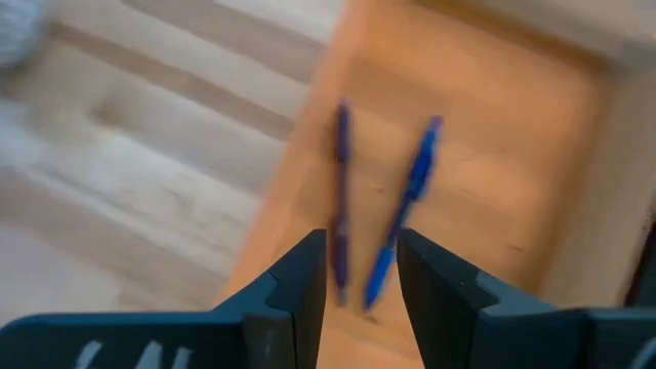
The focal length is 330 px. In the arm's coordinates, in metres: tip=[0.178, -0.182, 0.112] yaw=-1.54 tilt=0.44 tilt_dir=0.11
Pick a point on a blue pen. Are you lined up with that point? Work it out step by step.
Blue pen: pixel (424, 160)
Going straight down, the gripper lands at: (357, 226)
Gap right in the image ≈ 0.047 m
Gap up in the image ≈ 0.046 m
Image right, in the arm's axes = (cos(yaw), sin(yaw)) = (cos(-1.54), sin(-1.54)) = (0.031, -1.000)
Image up, in the arm's axes = (-sin(yaw), cos(yaw)) = (1.000, 0.031)
Move = gap right × image right + gap up × image up = 0.047 × (0.031, -1.000) + 0.046 × (1.000, 0.031) = (0.047, -0.046) m
Target = tip + move = (0.178, -0.182) + (0.047, -0.046) = (0.225, -0.228) m
Distance to move = √(0.047² + (-0.046)²) = 0.066 m
Lined up (within 0.02 m)? 0.066 ≥ 0.02, so no
